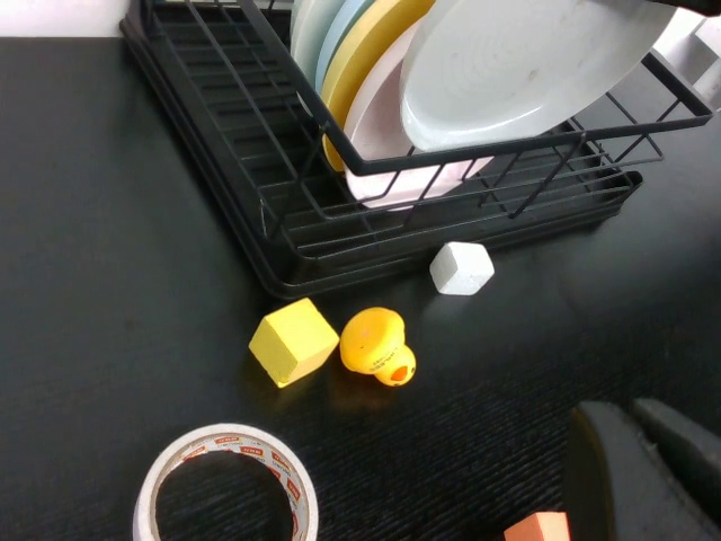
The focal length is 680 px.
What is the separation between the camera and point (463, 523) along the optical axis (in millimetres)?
417

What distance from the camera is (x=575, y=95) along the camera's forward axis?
1.681 ft

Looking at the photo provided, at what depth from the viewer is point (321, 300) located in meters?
0.48

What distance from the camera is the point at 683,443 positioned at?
0.09m

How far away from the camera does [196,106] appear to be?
0.53 meters

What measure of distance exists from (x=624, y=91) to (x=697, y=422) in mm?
515

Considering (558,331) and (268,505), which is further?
(558,331)

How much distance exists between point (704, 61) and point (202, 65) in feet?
3.13

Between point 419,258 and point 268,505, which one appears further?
point 419,258

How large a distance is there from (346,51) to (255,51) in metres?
0.21

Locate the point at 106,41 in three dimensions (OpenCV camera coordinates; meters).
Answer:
(-0.210, -0.201, 0.577)

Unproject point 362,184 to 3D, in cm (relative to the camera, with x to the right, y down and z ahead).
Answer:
(0.4, -6.9, 48.8)

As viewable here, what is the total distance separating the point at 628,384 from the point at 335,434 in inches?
10.46

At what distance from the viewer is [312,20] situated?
0.48 metres

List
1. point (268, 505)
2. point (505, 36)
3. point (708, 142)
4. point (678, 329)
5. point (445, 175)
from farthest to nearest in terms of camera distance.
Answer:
point (708, 142), point (678, 329), point (445, 175), point (505, 36), point (268, 505)

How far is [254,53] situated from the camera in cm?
61.1

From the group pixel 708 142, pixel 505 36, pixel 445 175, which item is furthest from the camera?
pixel 708 142

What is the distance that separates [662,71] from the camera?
679 mm

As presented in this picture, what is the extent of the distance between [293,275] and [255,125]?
15.9 cm

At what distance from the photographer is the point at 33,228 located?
1.428 feet

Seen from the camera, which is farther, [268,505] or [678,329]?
[678,329]

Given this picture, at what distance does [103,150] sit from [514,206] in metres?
0.35

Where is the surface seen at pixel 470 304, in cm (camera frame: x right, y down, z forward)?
(9.1, 2.0, 54.1)
